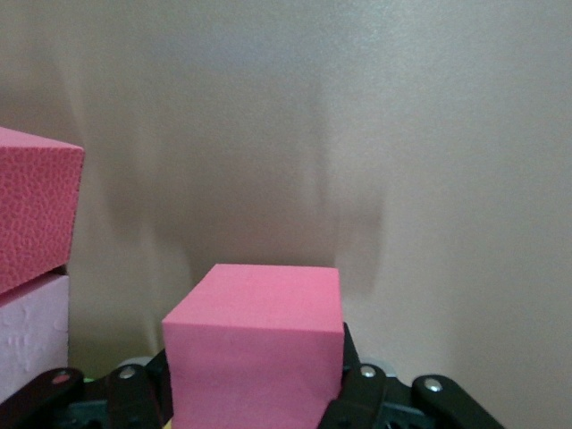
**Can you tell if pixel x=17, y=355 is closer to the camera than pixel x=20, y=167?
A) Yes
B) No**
B)

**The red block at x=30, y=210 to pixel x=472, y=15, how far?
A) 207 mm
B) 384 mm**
A)

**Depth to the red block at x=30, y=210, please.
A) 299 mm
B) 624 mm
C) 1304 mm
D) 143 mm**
D)

